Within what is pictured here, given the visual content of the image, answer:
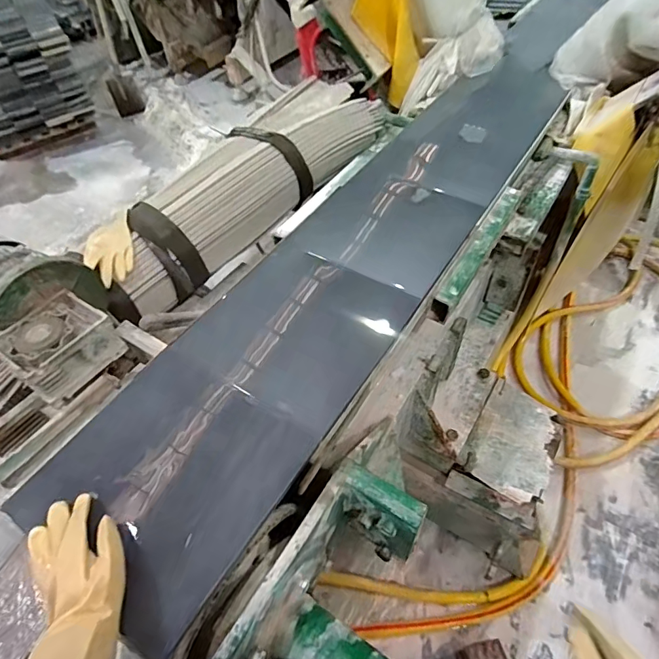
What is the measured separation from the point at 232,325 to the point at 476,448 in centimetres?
61.8

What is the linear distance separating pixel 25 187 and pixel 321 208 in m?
2.219

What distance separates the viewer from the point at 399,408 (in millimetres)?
829

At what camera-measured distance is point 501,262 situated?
1.089 metres

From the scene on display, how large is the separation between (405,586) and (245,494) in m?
0.836

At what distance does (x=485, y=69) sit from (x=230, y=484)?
1.365 metres

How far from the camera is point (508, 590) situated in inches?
45.96

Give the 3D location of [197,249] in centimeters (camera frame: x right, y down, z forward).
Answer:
(-32.2, -19.4, 108.3)

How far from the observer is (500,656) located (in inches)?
41.01

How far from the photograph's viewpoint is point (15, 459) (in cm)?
65.7

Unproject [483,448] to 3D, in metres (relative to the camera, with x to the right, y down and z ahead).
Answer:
(0.347, 0.269, 1.004)

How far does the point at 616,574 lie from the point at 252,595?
116.0cm

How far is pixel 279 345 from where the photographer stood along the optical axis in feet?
2.472

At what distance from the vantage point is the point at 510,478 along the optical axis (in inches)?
38.39

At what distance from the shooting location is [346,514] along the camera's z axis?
2.352 feet

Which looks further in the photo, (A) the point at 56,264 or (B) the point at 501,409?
(B) the point at 501,409

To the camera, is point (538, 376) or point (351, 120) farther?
point (538, 376)

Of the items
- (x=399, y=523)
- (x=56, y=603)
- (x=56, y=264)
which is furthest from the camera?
(x=56, y=264)

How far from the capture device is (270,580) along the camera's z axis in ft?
1.821

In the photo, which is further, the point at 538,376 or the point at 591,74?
the point at 538,376

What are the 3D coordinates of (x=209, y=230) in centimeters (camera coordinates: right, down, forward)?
(-29.3, -24.4, 109.0)

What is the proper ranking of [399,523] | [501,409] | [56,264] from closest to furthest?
[399,523] → [56,264] → [501,409]

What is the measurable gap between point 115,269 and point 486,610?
124.9 cm
